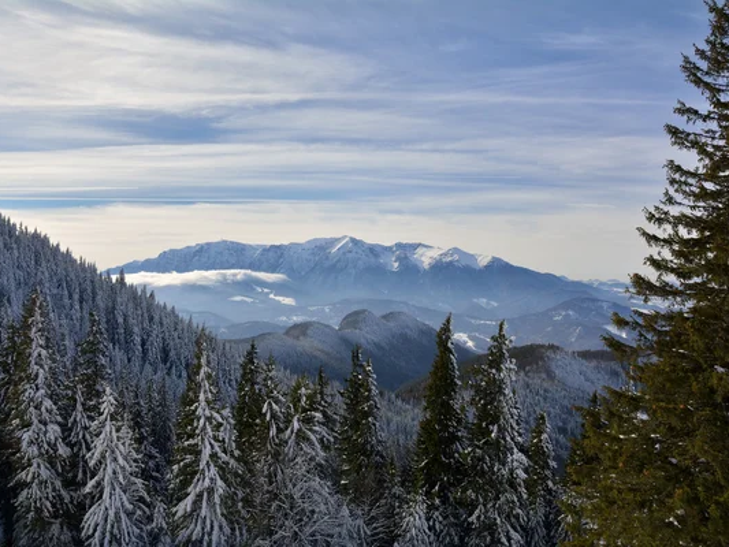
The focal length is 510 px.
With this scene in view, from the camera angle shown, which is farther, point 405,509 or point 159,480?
point 159,480

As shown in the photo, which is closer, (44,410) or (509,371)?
(509,371)

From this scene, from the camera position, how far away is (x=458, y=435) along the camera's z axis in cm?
3173

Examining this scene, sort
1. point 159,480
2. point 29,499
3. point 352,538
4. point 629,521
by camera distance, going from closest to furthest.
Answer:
point 629,521
point 352,538
point 29,499
point 159,480

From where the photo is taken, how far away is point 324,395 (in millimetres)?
41220

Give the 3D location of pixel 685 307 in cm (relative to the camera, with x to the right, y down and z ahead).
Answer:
(673, 70, 1063)

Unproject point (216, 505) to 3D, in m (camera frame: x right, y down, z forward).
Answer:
(-7.81, 12.27, 27.35)

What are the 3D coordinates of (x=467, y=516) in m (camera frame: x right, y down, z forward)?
(6.27, 14.81, 31.26)

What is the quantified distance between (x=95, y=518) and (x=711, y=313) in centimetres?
3268

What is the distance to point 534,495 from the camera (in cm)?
4089

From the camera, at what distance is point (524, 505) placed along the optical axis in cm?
3059

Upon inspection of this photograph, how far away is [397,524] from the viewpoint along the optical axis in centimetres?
3316

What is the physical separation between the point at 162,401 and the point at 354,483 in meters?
32.0

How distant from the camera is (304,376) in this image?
30146mm

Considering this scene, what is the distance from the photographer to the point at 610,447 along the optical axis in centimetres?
1090

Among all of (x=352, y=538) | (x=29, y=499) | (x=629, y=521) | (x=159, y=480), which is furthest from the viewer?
(x=159, y=480)

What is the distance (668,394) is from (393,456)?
30991mm

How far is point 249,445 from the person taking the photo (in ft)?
114

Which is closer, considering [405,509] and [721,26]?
[721,26]

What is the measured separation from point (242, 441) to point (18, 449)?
15.1m

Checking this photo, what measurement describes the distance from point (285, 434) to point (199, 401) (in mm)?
5274

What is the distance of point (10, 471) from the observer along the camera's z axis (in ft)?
138

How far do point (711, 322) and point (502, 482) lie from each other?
21047 millimetres
